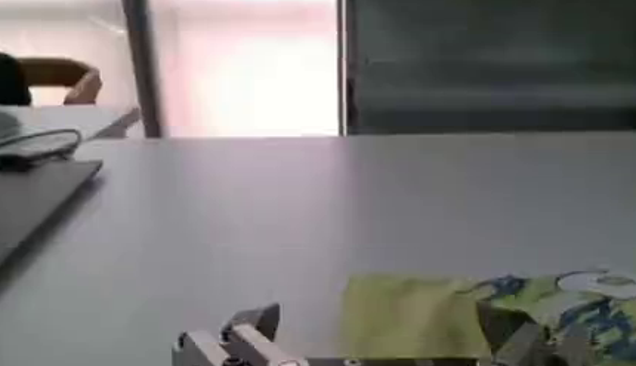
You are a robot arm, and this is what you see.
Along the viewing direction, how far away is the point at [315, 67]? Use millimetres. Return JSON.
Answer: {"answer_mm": 1716}
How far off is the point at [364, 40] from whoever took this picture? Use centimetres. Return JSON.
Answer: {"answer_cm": 146.5}
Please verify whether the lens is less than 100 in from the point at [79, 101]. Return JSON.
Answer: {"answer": true}
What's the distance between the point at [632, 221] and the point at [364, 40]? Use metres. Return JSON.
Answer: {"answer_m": 1.179}
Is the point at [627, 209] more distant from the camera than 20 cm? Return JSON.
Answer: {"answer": true}
